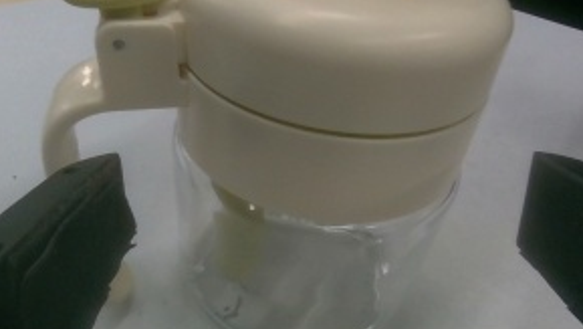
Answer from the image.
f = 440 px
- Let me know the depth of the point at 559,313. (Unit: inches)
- 7.0 inches
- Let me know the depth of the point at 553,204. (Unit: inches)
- 3.1 inches
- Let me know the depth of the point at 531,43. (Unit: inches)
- 15.5 inches
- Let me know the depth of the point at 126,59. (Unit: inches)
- 3.6 inches
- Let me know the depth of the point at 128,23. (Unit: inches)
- 3.4 inches
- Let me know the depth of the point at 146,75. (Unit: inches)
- 3.7 inches
